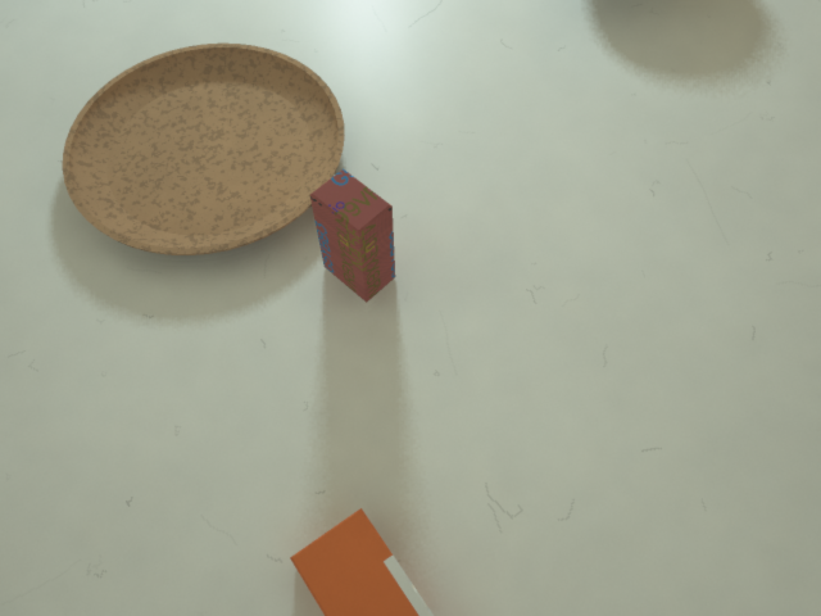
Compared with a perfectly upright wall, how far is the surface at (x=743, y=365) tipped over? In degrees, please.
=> approx. 90 deg
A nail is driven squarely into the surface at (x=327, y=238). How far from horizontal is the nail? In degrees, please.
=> approx. 0 deg
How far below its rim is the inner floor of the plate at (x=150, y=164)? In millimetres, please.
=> approx. 10 mm
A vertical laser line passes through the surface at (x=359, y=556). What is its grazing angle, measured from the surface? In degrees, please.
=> approx. 90 deg
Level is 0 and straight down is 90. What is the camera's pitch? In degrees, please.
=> approx. 60 deg
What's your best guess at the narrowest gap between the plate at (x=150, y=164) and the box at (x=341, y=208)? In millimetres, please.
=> approx. 22 mm
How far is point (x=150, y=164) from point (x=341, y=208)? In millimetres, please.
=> approx. 131 mm
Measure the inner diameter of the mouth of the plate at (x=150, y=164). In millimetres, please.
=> approx. 129 mm
